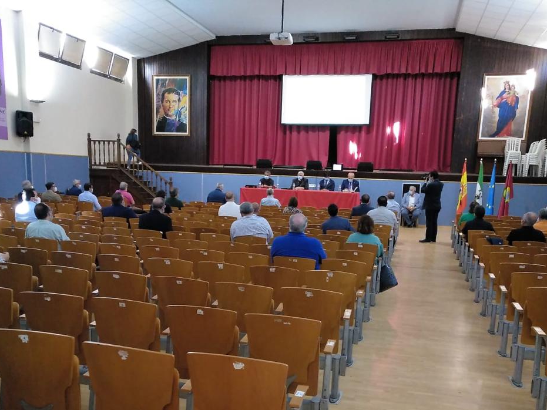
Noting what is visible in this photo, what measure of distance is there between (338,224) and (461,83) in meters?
9.86

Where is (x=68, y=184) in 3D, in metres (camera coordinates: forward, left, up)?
(12.12, 6.31, 0.62)

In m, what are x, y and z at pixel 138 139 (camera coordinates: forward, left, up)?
(15.47, 5.27, 2.56)

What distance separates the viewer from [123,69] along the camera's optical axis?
14.5 m

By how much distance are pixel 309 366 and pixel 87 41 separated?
528 inches

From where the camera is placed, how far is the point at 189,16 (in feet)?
41.5

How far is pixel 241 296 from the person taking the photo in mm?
2812

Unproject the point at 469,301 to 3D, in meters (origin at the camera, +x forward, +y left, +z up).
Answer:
(5.23, -2.55, -1.26)

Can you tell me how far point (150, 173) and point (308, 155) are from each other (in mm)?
5850

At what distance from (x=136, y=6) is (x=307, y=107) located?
21.6ft

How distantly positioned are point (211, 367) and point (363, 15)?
13.0 meters

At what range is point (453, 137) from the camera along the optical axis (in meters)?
13.4

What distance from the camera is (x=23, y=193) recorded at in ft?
27.7

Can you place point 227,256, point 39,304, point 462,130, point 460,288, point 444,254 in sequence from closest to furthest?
point 39,304 → point 227,256 → point 460,288 → point 444,254 → point 462,130

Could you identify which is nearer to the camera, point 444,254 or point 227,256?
point 227,256

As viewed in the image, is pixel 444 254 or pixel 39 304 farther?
pixel 444 254

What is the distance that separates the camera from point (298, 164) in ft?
50.4

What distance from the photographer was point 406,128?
14.3m

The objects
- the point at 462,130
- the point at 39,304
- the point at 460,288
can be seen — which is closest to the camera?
the point at 39,304

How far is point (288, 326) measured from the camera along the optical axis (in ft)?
7.09

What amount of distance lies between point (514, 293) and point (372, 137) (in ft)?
38.3

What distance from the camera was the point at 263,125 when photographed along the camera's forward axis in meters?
15.4

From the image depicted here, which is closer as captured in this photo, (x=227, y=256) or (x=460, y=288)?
(x=227, y=256)
